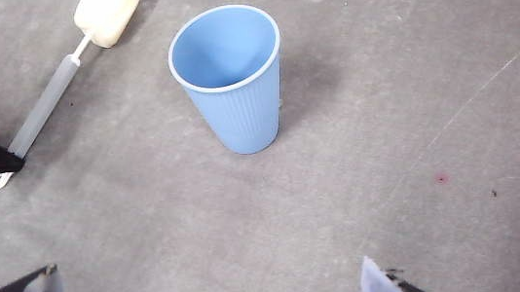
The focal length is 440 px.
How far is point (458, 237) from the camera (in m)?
0.323
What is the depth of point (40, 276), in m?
0.116
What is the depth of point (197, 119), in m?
0.430
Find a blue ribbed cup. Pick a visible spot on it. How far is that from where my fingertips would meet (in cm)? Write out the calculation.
Where the fingertips would meet: at (215, 276), depth: about 13.4 cm
Blue ribbed cup: at (224, 58), depth: about 36.8 cm
Ahead = object depth - fingertip depth = 36.8 - 13.4 = 23.4 cm
Right of the fingertips: about 0.7 cm
Down from the fingertips: about -13.7 cm
Straight-line distance = sqrt(ahead^2 + right^2 + down^2) = sqrt(23.4^2 + 0.7^2 + (-13.7)^2) = 27.1 cm
